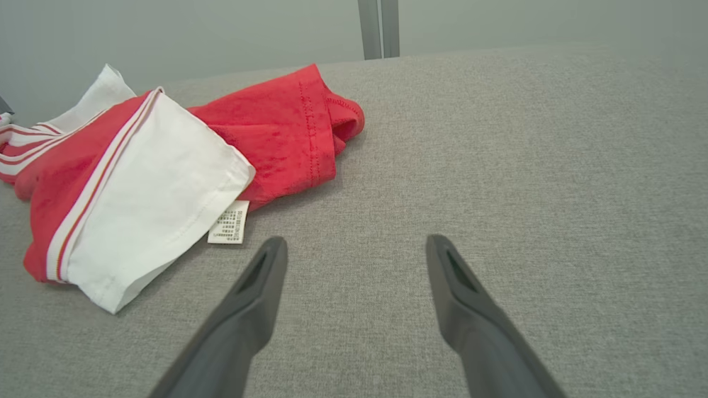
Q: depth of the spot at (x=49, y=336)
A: 21.2 centimeters.
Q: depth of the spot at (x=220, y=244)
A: 24.0 centimeters.
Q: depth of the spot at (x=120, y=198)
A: 24.1 centimeters.
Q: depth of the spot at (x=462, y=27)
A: 70.0 centimeters.
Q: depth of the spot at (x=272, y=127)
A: 26.2 centimeters.
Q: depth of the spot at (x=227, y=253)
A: 23.4 centimeters.
